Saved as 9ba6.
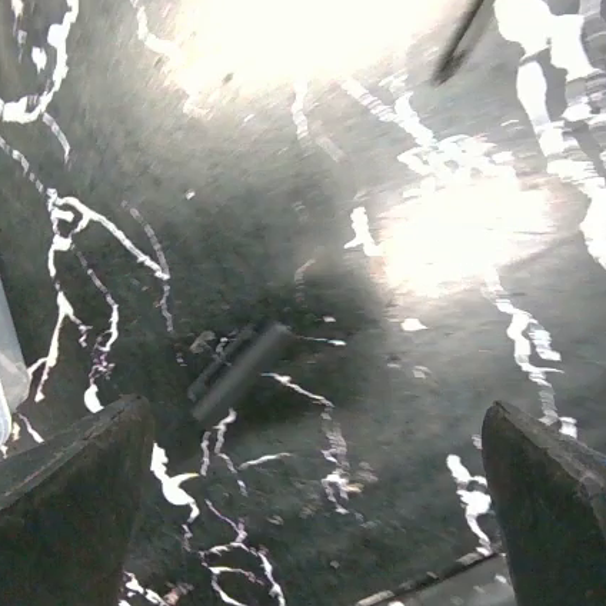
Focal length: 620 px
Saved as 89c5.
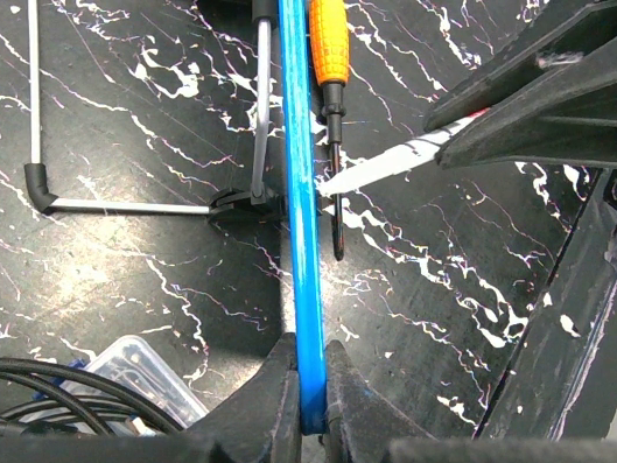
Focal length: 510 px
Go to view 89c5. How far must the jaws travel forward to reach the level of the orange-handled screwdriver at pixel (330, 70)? Close to 9.3 in.
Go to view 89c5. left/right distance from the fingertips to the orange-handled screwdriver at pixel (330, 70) Around 0.3 in to the right.
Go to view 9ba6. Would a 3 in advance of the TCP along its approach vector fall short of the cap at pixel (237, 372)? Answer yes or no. No.
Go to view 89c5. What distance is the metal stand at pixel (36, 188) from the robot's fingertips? Roughly 8.5 in.
